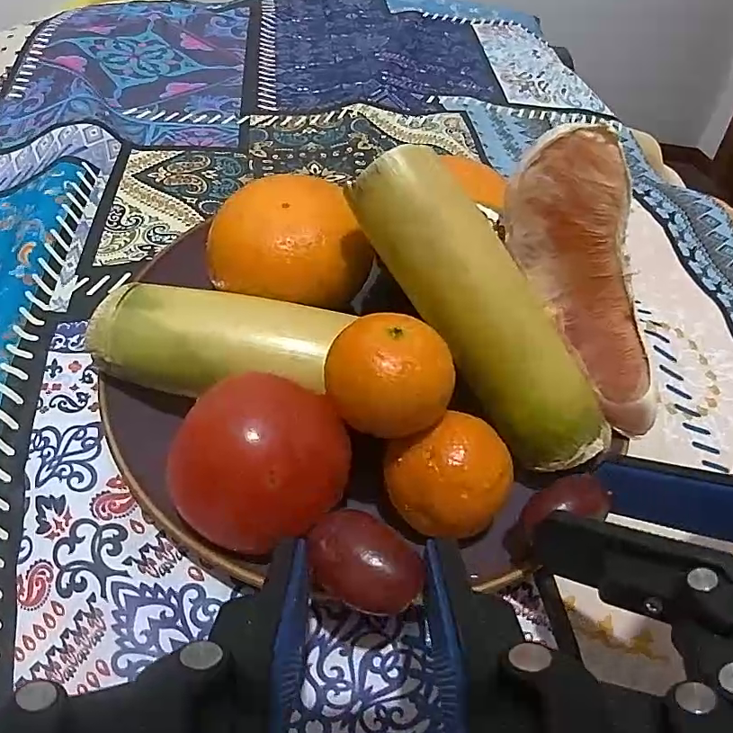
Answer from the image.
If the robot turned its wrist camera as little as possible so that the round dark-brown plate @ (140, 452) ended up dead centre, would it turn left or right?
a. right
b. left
b. left
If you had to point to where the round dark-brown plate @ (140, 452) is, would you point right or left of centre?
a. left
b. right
a. left
